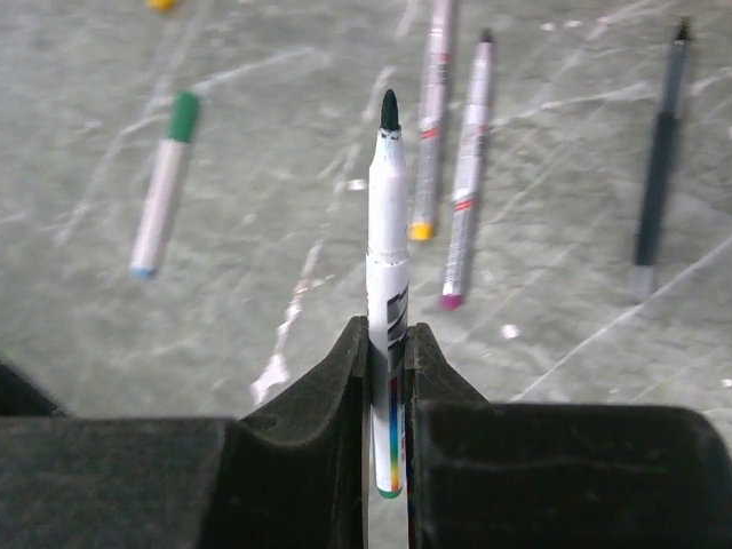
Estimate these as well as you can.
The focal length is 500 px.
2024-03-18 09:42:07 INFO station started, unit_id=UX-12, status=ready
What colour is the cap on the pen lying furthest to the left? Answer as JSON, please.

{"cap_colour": "green"}

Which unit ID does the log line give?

The log line gives the unit ID as UX-12.

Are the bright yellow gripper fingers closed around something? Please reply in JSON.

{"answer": "yes", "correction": "The gripper fingers are black, not bright yellow."}

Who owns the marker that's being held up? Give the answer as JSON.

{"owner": null, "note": "The photo can't show who owns the marker."}

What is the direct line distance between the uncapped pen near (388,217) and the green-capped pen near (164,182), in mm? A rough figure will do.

Roughly 250 mm

